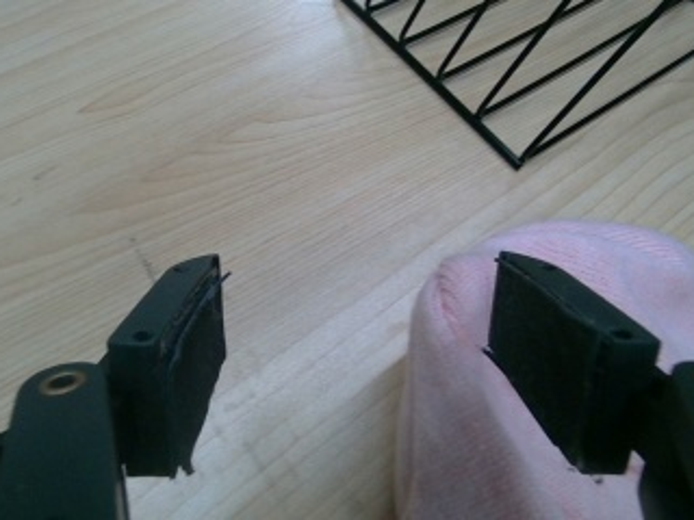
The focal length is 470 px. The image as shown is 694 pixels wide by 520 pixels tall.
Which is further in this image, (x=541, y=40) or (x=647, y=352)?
(x=541, y=40)

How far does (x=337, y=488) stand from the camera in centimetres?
16.8

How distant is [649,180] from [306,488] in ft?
0.712

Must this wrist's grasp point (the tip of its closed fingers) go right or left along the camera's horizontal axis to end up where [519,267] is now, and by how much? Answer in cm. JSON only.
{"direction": "right", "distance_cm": 3.3}

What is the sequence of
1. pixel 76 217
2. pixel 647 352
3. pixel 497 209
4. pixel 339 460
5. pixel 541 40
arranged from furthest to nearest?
1. pixel 541 40
2. pixel 497 209
3. pixel 76 217
4. pixel 339 460
5. pixel 647 352

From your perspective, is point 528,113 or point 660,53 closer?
point 528,113

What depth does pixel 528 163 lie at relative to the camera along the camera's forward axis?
240mm

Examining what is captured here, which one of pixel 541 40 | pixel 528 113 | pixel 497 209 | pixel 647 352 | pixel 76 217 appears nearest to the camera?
pixel 647 352

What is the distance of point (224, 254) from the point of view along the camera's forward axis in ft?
0.662

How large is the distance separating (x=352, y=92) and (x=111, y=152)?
126 millimetres

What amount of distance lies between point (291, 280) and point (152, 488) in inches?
3.69

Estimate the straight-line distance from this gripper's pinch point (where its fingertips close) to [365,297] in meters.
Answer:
0.087

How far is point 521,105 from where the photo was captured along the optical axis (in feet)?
0.844

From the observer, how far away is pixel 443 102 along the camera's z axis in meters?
0.252

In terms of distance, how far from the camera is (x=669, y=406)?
65 mm

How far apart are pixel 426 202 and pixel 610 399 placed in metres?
0.159

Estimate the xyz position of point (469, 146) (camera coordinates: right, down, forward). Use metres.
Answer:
(0.061, -0.057, 0.241)

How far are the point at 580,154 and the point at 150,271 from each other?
0.707 feet

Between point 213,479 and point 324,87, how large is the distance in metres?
0.193

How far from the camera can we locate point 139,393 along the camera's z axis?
6.8cm

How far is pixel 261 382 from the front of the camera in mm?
181

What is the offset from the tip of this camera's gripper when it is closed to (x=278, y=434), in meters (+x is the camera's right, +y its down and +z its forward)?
(-0.026, 0.058, 0.060)

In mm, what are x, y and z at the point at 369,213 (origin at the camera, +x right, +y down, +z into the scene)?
(10, -21, 218)

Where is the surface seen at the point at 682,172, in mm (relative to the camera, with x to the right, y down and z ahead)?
(167, -44, 247)

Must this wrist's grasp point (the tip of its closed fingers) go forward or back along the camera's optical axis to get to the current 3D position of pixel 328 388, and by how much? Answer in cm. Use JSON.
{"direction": "forward", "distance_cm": 6.9}

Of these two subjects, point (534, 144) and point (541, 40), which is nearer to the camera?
point (534, 144)

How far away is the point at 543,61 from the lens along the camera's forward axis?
273mm
